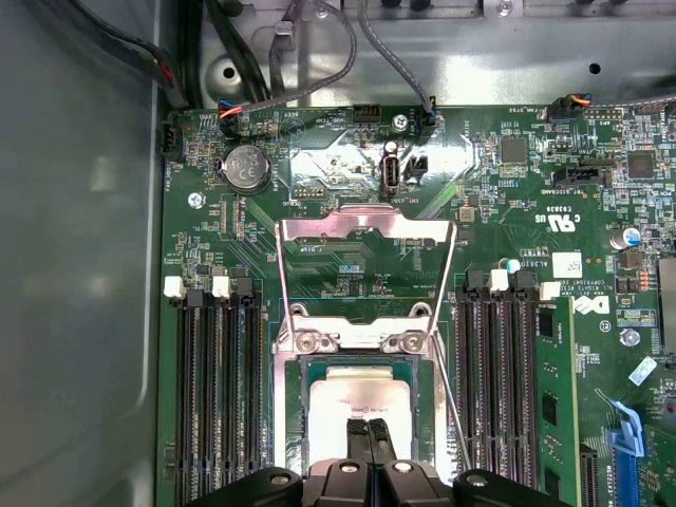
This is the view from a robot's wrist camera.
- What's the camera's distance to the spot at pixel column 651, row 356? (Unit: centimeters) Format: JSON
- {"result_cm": 18.2}
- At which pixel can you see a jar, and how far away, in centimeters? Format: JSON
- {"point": null, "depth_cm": null}
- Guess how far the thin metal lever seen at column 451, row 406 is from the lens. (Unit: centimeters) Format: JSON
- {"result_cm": 18.0}
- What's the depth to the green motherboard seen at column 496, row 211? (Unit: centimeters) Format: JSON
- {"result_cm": 18.8}
